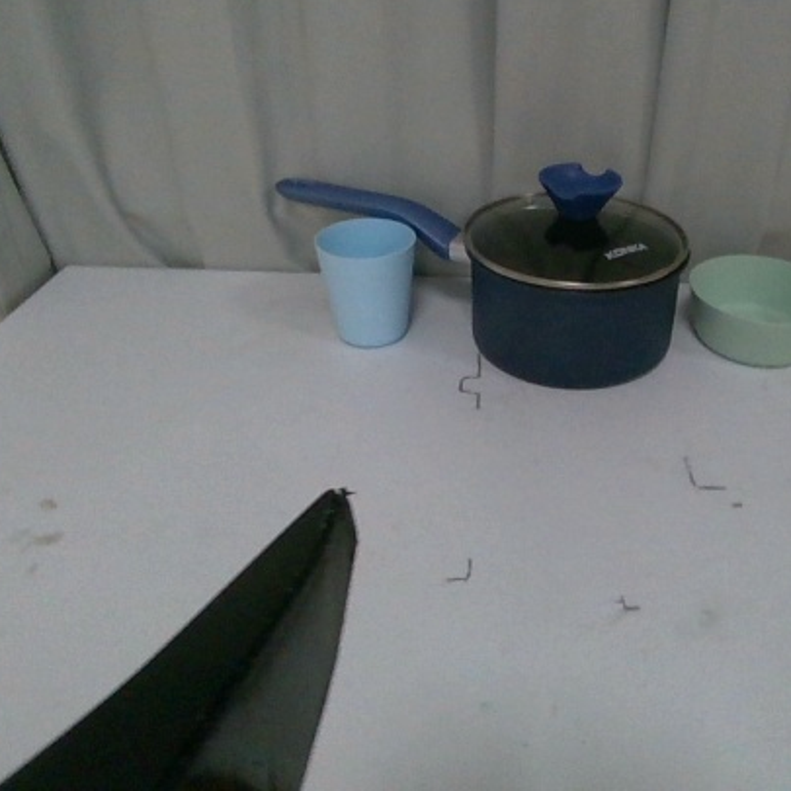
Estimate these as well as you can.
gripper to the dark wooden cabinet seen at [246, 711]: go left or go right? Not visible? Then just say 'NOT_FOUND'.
NOT_FOUND
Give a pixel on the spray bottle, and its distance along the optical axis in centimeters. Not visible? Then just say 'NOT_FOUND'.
NOT_FOUND
Give a pixel on the dark blue saucepan, and its distance along the optical axis in centimeters. Not visible? Then just say 'NOT_FOUND'.
[579, 299], 52.7 cm
